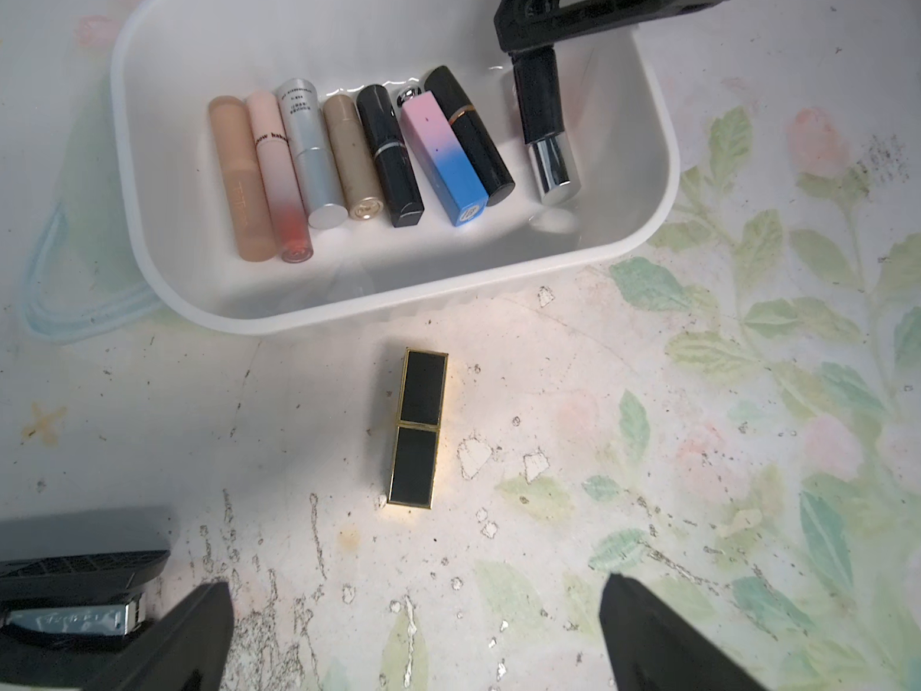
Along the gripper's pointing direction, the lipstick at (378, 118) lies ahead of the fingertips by 19.9cm.
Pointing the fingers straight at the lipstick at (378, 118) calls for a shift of 2.1cm left and 10.1cm up.
